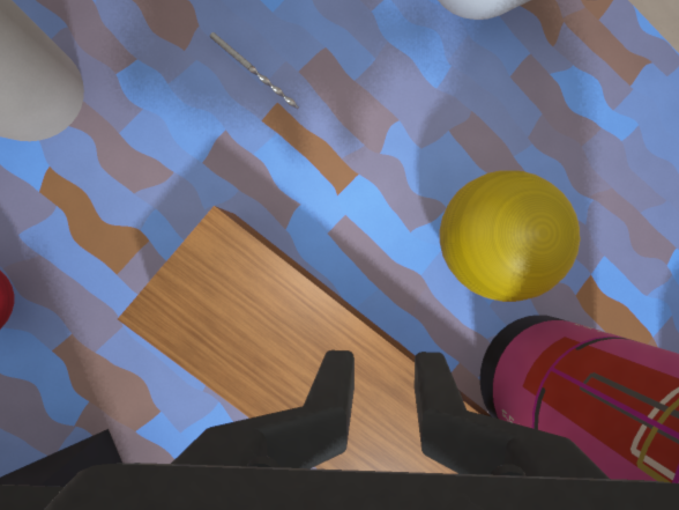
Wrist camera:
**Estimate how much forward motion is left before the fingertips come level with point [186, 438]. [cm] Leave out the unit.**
4.8

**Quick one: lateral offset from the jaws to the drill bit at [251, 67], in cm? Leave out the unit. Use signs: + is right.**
-6.6

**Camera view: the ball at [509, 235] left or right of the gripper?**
right

